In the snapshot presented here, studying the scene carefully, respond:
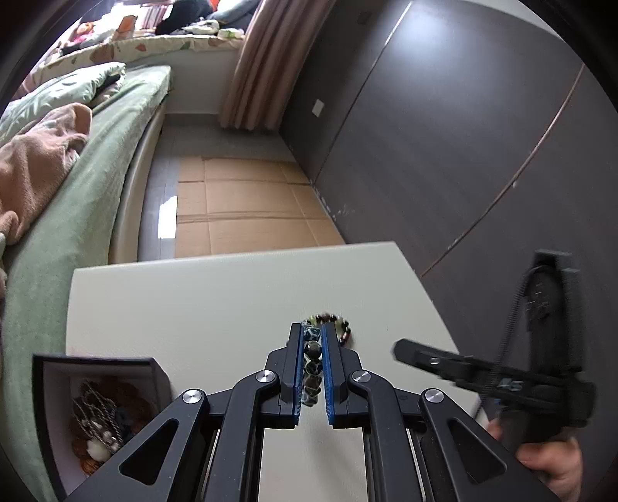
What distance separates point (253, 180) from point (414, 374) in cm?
109.1

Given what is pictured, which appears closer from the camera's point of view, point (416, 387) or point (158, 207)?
point (416, 387)

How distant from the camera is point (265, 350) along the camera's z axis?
201 mm

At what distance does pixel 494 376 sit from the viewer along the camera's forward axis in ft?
0.312

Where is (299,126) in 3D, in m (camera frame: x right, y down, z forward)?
(-0.072, -0.873, 1.276)

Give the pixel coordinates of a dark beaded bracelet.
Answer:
[312,366]

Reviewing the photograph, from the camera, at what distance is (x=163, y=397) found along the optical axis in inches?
4.38

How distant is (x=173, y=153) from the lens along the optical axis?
3.311 feet

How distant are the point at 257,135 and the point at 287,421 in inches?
66.23

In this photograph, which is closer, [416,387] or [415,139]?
[416,387]

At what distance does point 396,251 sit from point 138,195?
2.342 ft

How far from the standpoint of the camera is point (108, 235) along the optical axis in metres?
0.286

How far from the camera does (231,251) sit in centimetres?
79.8

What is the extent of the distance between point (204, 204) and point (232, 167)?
1.092 ft

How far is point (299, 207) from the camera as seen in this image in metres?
1.075

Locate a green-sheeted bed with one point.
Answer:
[77, 216]

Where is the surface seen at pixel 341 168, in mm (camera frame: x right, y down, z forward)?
(138, -447, 997)

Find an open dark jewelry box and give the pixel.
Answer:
(115,365)

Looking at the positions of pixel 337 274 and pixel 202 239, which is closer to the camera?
pixel 337 274

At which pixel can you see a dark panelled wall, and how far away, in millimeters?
(443,135), 553 millimeters

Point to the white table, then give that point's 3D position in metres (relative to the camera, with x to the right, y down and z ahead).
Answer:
[192, 301], at (-0.109, 0.031, 0.200)

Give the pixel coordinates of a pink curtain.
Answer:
(267, 65)

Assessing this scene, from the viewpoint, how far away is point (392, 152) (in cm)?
74.3
